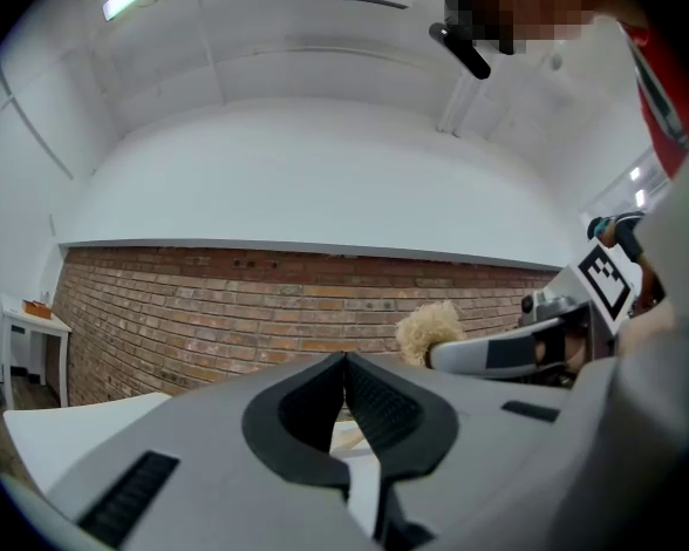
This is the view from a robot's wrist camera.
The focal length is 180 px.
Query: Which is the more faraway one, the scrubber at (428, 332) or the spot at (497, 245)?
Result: The spot at (497, 245).
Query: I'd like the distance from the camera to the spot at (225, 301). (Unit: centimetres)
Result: 72.3 centimetres.
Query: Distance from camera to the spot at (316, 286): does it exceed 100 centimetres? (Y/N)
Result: N.
